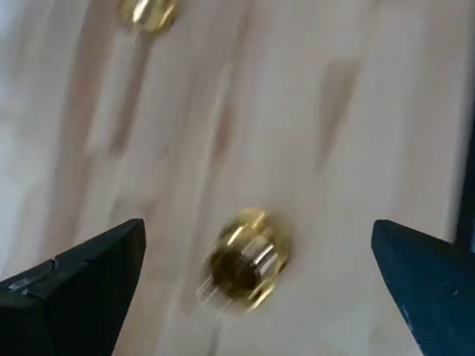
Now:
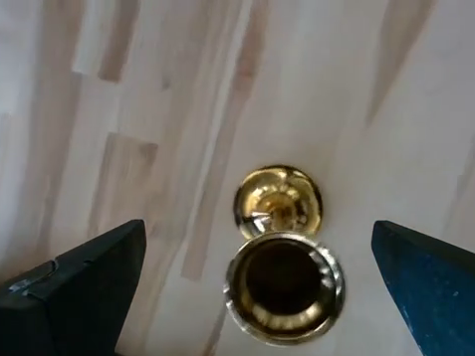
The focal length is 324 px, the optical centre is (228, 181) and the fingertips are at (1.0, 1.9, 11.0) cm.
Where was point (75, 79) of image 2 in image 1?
[88, 156]
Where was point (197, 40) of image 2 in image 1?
[184, 119]
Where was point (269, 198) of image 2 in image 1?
[247, 237]
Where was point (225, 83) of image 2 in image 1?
[205, 155]
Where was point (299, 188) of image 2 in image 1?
[271, 229]
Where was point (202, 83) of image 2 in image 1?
[188, 153]
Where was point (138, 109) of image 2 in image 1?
[140, 175]
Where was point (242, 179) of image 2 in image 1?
[225, 223]
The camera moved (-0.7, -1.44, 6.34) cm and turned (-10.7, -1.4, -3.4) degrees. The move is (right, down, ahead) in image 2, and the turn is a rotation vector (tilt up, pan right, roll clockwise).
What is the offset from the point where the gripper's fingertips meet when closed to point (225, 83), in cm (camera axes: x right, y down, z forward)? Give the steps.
In image 1: (205, 155)
Lens distortion: small
Without the rotation = (205, 155) rotated by (10.7, 1.4, 3.4) degrees = (216, 91)
Parallax in x = 216 - 225 = -9 px, too small to triangulate
Depth ~ 25.0 cm
Right of the camera = (x - centre x) * depth / focal length = (225 - 228) * 25.0 / 324 = -0.2 cm
Down from the camera = (y - centre y) * depth / focal length = (83 - 181) * 25.0 / 324 = -7.6 cm
From the fingertips = (right, down, depth) - fingertips = (-0.2, -7.6, 25.0) - (1.0, 1.9, 11.0) = (-1.2, -9.5, 14.0) cm
Between the fingers? no
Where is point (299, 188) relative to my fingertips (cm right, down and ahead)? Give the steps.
In image 1: (271, 229)
Lens distortion: small
Without the rotation = (271, 229) rotated by (10.7, 1.4, 3.4) degrees = (277, 171)
Parallax in x = 277 - 299 = -22 px
Pixels from centre = 277 - 228 = 49 px
Depth = (focal length * move right - pixels from centre * move ahead) / parallax = (324 * (-0.7) - 49 * 6.34) / (-22) = (-226.8 - 310.66) / (-22) = -537.46 / (-22) = 24.4 cm
Right of the camera = (x - centre x) * depth / focal length = (299 - 228) * 24.4 / 324 = 5.3 cm
Down from the camera = (y - centre y) * depth / focal length = (188 - 181) * 24.4 / 324 = 0.5 cm
From the fingertips = (right, down, depth) - fingertips = (5.3, 0.5, 24.4) - (1.0, 1.9, 11.0) = (4.3, -1.4, 13.4) cm
Between the fingers? no
